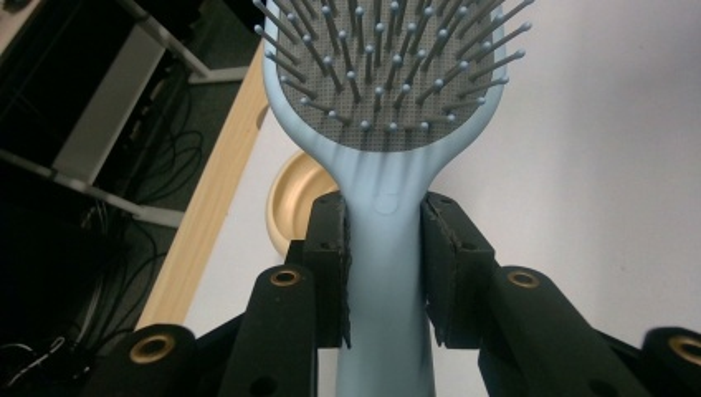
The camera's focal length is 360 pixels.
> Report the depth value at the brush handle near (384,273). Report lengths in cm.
8.9 cm
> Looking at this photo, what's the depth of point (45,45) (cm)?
128.4 cm
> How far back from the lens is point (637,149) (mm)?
265 mm
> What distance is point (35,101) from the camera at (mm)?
1369 mm
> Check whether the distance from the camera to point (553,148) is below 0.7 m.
Yes
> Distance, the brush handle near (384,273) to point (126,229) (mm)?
1848 mm
